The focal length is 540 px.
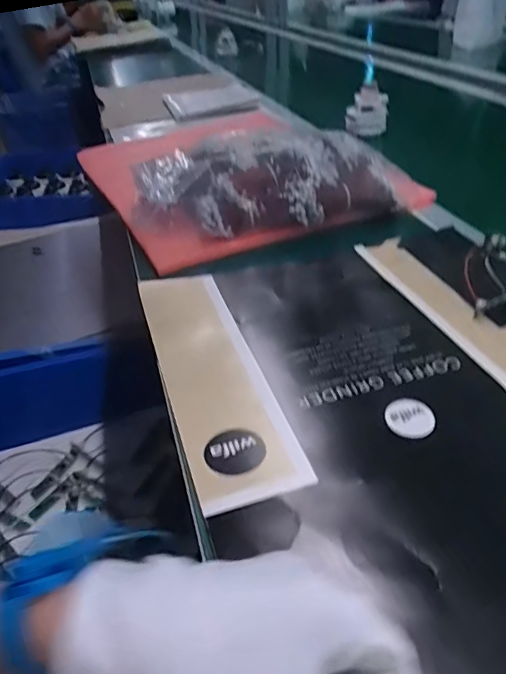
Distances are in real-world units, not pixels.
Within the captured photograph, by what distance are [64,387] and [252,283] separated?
0.384 meters

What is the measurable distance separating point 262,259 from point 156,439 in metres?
0.337

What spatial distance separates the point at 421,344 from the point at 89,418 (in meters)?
0.560

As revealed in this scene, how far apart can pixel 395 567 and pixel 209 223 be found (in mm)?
437

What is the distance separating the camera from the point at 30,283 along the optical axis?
1.171 meters

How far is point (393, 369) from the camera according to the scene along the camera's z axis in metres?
0.429

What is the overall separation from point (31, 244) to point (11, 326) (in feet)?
0.792

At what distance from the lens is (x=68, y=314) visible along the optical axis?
1.228m

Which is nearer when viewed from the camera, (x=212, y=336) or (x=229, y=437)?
(x=229, y=437)

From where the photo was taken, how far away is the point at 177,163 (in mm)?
630

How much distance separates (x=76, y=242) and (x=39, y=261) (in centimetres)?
8.6

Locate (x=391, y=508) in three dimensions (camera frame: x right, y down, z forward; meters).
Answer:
(0.084, 0.104, 0.328)

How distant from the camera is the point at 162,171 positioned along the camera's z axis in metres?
0.626

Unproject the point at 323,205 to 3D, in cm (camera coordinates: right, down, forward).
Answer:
(8.4, -15.6, 64.3)

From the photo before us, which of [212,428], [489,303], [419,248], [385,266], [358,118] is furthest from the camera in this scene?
[358,118]

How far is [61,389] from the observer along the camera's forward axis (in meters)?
0.807

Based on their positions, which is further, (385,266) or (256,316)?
(385,266)

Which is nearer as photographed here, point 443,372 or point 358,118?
point 443,372

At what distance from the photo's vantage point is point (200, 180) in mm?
603

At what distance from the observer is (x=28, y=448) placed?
2.691 feet

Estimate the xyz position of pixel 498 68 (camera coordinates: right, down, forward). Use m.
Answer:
(0.950, -1.037, 2.094)

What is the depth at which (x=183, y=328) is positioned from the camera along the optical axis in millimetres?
495

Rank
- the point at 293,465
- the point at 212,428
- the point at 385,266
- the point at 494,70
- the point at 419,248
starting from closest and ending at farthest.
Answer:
the point at 293,465
the point at 212,428
the point at 385,266
the point at 419,248
the point at 494,70
